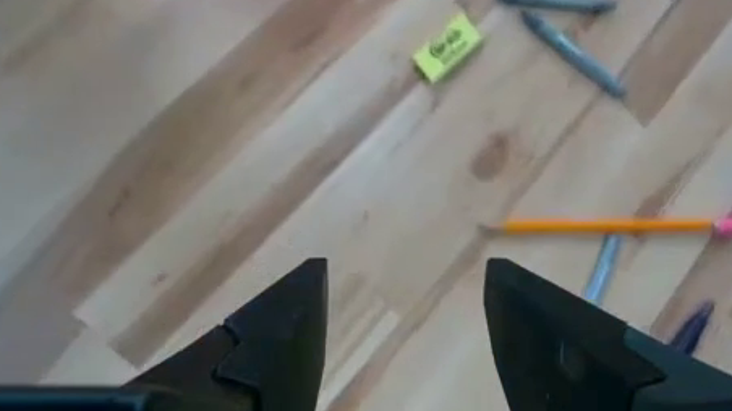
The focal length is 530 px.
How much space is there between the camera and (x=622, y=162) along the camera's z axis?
0.346 meters

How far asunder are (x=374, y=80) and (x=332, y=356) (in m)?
0.160

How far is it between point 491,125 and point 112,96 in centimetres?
21.7

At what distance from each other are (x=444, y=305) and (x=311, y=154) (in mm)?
116

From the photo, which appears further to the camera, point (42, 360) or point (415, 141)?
point (415, 141)

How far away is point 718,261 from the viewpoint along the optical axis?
0.360 m

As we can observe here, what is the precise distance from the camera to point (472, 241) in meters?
0.316

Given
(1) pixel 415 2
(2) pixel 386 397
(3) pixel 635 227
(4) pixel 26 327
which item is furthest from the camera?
(3) pixel 635 227

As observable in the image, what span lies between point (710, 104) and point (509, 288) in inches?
14.37

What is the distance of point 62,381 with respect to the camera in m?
0.257

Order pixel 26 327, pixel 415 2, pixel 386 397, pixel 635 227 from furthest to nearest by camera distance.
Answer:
pixel 635 227 > pixel 415 2 > pixel 386 397 > pixel 26 327

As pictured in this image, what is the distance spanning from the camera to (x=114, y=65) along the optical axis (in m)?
0.273

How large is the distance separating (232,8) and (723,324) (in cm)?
37.8

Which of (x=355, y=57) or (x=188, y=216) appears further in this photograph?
(x=355, y=57)

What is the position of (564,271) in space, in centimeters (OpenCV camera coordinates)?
(12.5, 4.1, 33.0)

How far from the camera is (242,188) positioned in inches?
11.22

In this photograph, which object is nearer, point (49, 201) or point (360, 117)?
point (49, 201)

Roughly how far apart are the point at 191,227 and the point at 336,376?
0.112m

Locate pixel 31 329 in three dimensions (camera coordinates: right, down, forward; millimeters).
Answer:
(-163, 60, 256)

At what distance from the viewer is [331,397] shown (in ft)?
0.946

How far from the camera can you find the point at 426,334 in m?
0.304

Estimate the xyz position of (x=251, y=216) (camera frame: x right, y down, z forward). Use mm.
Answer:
(-62, 6, 285)

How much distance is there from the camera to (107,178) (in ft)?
0.882
